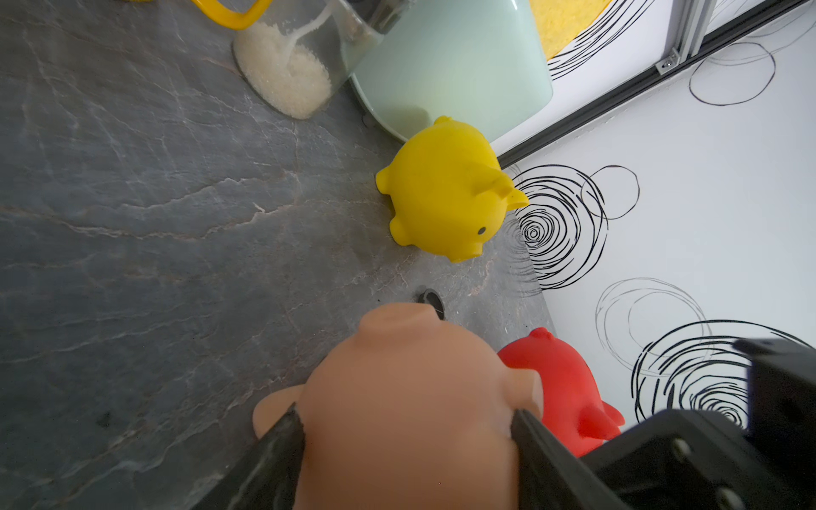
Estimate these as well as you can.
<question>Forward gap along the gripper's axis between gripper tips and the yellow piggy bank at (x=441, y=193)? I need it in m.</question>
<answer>around 0.165 metres</answer>
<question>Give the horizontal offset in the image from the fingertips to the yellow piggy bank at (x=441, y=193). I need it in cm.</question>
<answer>2.9 centimetres right</answer>
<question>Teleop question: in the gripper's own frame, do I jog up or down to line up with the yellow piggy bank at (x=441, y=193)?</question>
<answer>up</answer>
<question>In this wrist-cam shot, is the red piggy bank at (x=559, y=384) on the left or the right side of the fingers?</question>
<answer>right</answer>
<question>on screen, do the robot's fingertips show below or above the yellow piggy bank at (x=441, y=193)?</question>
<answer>below</answer>
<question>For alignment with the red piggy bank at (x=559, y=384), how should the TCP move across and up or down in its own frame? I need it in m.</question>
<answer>0.140 metres right and 0.125 metres down</answer>
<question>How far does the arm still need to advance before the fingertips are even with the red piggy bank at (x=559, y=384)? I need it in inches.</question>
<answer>around 4.7 inches</answer>
